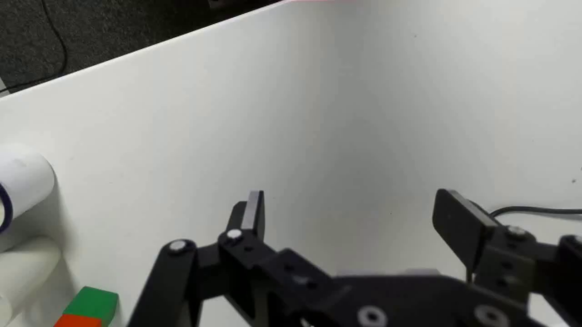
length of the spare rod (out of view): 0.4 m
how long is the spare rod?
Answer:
the spare rod is 0.4 m long.
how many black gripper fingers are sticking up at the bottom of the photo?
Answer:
two
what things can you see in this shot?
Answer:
there's a white table, a black gripper, two white cylindrical objects, a green and orange block or pair of blocks, some black cable and a dark floor.
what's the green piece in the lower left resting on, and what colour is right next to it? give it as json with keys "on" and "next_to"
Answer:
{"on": "white table", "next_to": "orange"}
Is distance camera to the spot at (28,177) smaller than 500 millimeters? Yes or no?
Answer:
yes
